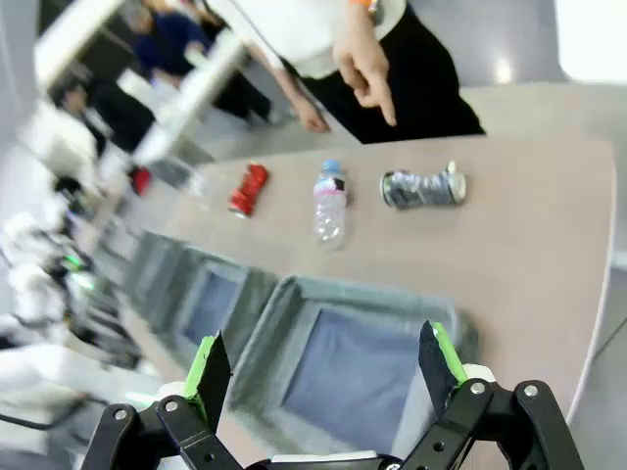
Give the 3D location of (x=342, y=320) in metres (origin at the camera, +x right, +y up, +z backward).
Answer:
(0.043, -0.107, -0.491)

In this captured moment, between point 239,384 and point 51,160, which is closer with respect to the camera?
point 239,384

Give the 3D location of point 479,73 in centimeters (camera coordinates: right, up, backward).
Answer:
(92.1, 93.4, -165.8)

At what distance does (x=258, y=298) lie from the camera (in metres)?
0.58

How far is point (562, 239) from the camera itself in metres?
0.34

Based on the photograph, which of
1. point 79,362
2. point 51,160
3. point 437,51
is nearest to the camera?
point 437,51

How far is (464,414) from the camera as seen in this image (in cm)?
7.9

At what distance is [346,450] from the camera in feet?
1.29

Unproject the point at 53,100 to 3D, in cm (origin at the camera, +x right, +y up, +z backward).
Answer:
(-326.5, 181.3, -339.6)

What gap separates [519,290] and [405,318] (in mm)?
142

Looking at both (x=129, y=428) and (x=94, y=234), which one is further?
(x=94, y=234)

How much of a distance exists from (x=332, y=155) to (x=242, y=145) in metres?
2.67

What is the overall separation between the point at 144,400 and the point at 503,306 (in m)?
1.00

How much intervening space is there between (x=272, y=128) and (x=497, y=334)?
285.0cm

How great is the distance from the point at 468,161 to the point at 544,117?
1275 millimetres

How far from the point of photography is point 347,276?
0.53m

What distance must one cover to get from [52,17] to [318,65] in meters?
4.82

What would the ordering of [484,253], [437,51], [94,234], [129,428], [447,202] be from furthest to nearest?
[94,234] → [437,51] → [447,202] → [484,253] → [129,428]

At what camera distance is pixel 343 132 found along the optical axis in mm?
2245

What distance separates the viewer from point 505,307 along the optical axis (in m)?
0.36

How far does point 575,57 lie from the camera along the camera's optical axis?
40.3cm

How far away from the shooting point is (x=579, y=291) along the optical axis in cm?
30.4
